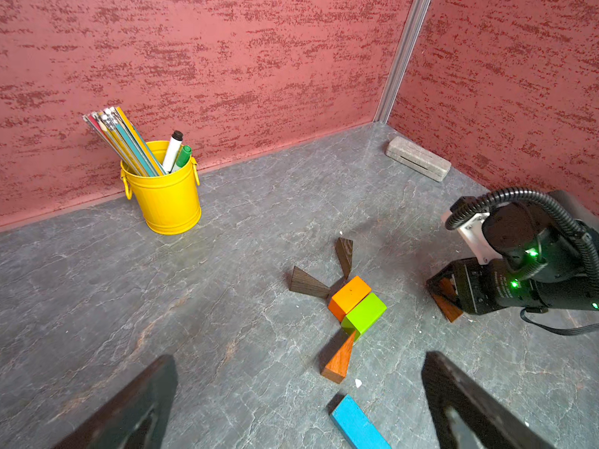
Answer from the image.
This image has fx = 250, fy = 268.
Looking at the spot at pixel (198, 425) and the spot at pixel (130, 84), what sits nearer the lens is the spot at pixel (198, 425).
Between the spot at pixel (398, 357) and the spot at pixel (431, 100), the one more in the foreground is the spot at pixel (398, 357).
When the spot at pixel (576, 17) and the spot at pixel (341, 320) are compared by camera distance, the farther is the spot at pixel (576, 17).
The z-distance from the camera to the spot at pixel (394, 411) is 309 mm.
